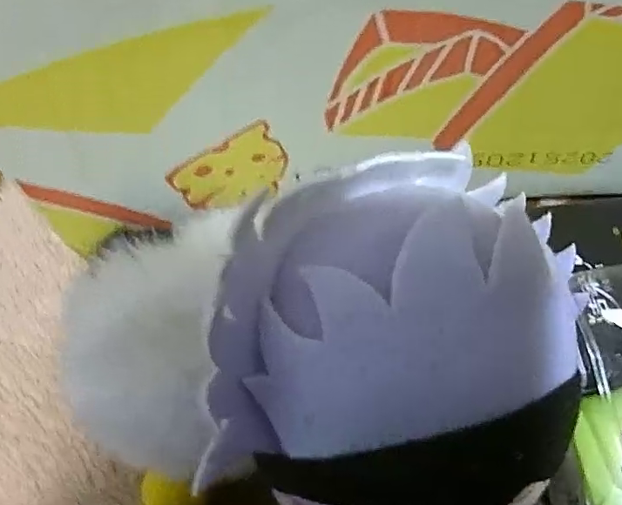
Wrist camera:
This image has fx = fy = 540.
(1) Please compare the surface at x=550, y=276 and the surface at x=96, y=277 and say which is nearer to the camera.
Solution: The surface at x=550, y=276.
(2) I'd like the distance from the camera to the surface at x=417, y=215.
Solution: Around 7.8 cm.
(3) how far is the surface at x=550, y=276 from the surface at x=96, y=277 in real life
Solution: Around 8.1 cm.
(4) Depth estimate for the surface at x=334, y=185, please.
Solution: Around 8.4 cm.
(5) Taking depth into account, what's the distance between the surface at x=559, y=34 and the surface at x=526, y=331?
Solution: Around 6.1 cm.
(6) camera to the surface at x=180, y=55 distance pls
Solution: Around 9.0 cm.
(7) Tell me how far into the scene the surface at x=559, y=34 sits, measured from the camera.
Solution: Around 9.2 cm.
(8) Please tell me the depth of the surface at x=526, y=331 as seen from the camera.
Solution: Around 7.3 cm.
